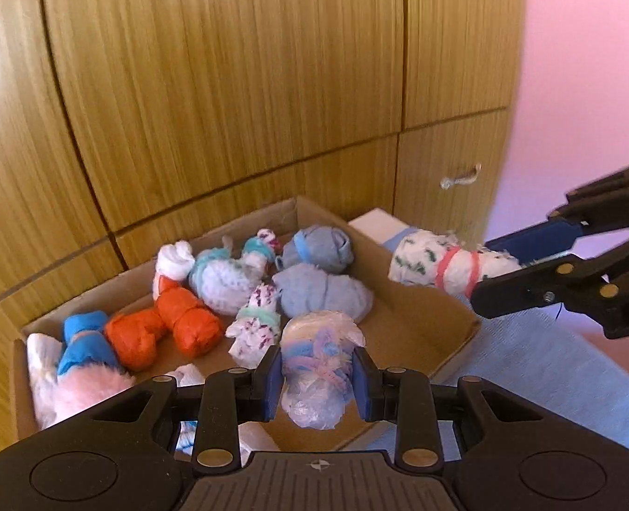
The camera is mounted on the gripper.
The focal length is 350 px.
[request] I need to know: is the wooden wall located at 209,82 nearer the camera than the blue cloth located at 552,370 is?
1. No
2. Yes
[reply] 1
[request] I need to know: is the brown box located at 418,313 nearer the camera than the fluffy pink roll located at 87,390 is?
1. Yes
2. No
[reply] 2
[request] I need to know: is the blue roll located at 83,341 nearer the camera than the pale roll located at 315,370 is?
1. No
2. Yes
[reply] 1
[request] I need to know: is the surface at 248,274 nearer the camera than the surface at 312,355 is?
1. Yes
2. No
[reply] 2
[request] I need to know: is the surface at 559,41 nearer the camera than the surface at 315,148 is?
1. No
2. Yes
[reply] 1
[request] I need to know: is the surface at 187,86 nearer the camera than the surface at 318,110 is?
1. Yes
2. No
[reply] 1
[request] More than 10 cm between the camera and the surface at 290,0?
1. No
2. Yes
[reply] 2
